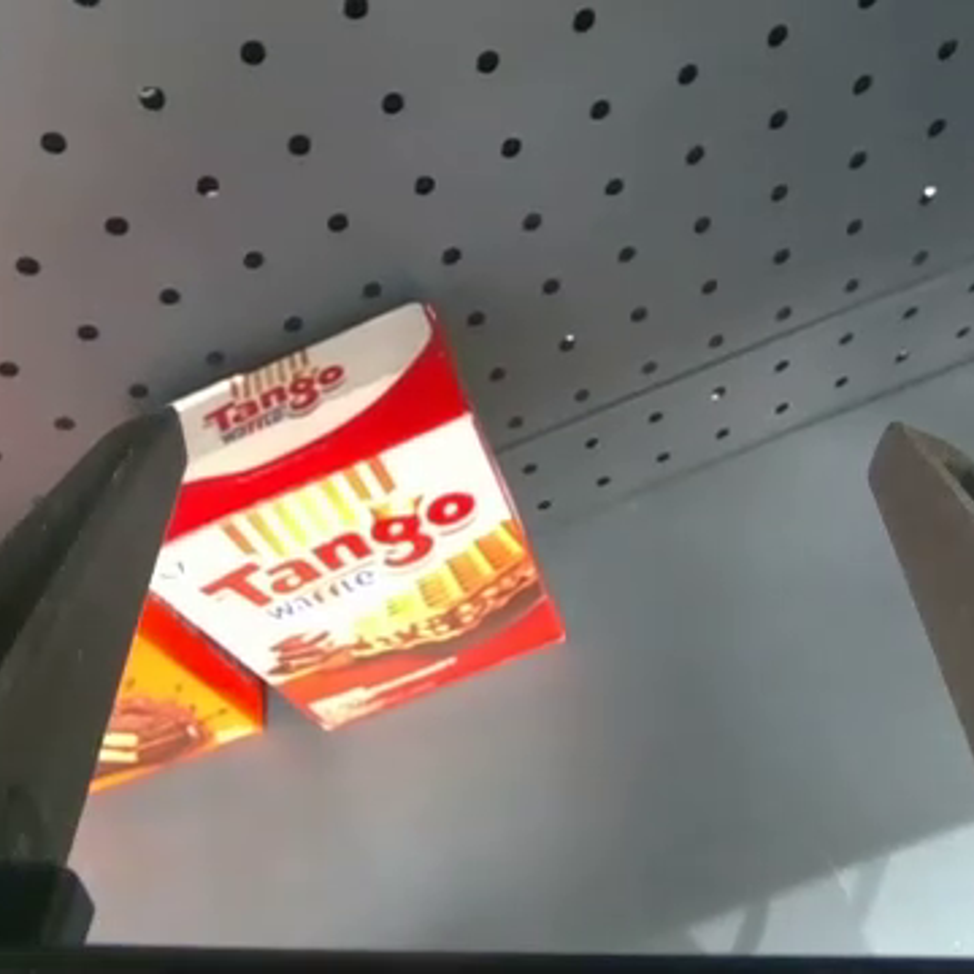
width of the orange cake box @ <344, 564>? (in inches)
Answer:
about 3.8 inches
